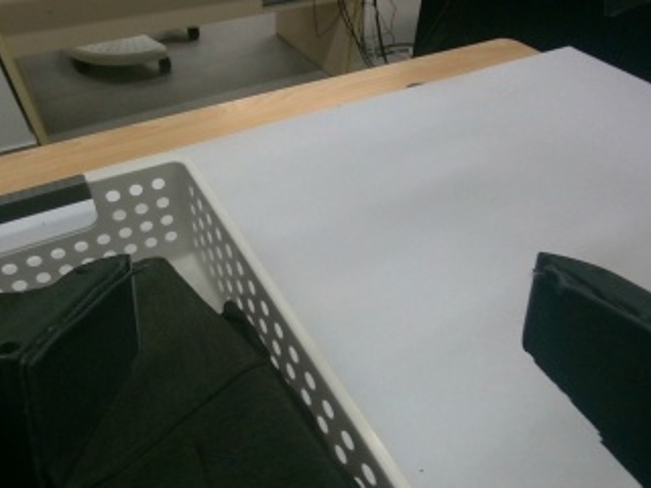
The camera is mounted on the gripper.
Camera-to-pixel (190, 186) range? Tell me briefly.
Answer:
Somewhere near 28.5 centimetres.
Less than 67 centimetres from the camera: is that where pixel (381, 202) is? True or false?
Answer:
True
Is pixel (206, 35) further away from the camera than pixel (49, 367)? True or false?
Answer:
True
For the log: distance between pixel (190, 186) and pixel (206, 35)? Tell me briefly.
Answer:
Best guess: 210.6 centimetres.
